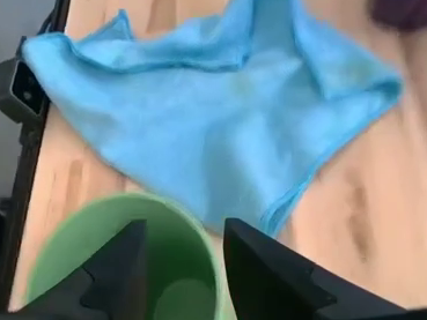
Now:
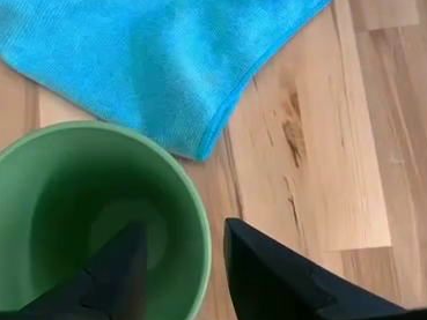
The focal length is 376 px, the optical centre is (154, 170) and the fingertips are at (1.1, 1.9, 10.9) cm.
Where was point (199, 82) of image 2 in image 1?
[260, 175]
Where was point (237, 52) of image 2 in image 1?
[300, 150]
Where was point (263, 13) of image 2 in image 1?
[325, 116]
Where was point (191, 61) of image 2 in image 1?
[254, 158]
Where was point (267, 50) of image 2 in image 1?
[328, 148]
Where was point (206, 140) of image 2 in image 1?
[263, 225]
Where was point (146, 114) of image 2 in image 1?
[211, 203]
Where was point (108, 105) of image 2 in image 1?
[180, 194]
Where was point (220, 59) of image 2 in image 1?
[283, 156]
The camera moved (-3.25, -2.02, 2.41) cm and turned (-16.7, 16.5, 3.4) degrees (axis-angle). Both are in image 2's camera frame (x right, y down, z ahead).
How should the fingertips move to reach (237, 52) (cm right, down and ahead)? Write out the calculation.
Match in image 1: (300, 150)
Lens distortion: small
Without the rotation = (300, 150) rotated by (16.7, -16.5, -3.4) degrees = (185, 34)
Shift in x = 185 − 237 = -52 px
Pixels from centre = 185 − 154 = 31 px
Depth = (focal length × move right − pixels from centre × move ahead) / shift = (376 × (-3.25) − 31 × 2.41) / (-52) = (-1222 − 74.71) / (-52) = -1296.71 / (-52) = 24.9 cm
Right of the camera = (x − centre x) × depth / focal length = (237 − 154) × 24.9 / 376 = 5.5 cm
Down from the camera = (y − centre y) × depth / focal length = (52 − 170) × 24.9 / 376 = -7.8 cm
From the fingertips = (right, down, depth) − fingertips = (5.5, -7.8, 24.9) − (1.1, 1.9, 10.9) = (4.4, -9.7, 14.0) cm
Between the fingers? no
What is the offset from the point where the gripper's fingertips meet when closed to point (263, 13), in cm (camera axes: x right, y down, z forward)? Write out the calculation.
Match in image 1: (325, 116)
Lens distortion: small
Without the rotation = (325, 116) rotated by (16.7, -16.5, -3.4) degrees = (208, -2)
Shift in x = 208 − 263 = -55 px
Pixels from centre = 208 − 154 = 54 px
Depth = (focal length × move right − pixels from centre × move ahead) / shift = (376 × (-3.25) − 54 × 2.41) / (-55) = (-1222 − 130.14) / (-55) = -1352.14 / (-55) = 24.6 cm
Right of the camera = (x − centre x) × depth / focal length = (263 − 154) × 24.6 / 376 = 7.1 cm
Down from the camera = (y − centre y) × depth / focal length = (13 − 170) × 24.6 / 376 = -10.3 cm
From the fingertips = (right, down, depth) − fingertips = (7.1, -10.3, 24.6) − (1.1, 1.9, 10.9) = (6.0, -12.2, 13.7) cm
Between the fingers? no
